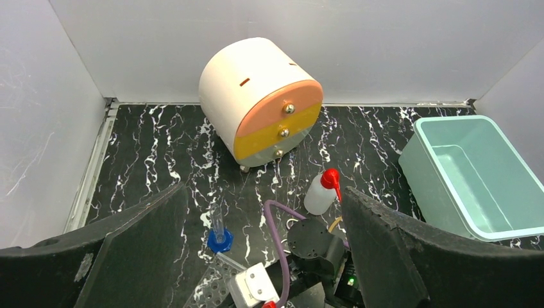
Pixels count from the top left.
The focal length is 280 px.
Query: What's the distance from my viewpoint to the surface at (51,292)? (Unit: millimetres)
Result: 57
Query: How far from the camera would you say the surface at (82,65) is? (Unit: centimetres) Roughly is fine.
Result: 68
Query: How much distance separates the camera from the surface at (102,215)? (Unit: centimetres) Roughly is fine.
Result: 60
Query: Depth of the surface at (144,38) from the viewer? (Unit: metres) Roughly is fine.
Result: 0.65
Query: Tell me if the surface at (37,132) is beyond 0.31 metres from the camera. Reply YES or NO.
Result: YES
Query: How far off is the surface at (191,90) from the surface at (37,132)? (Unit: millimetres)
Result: 373
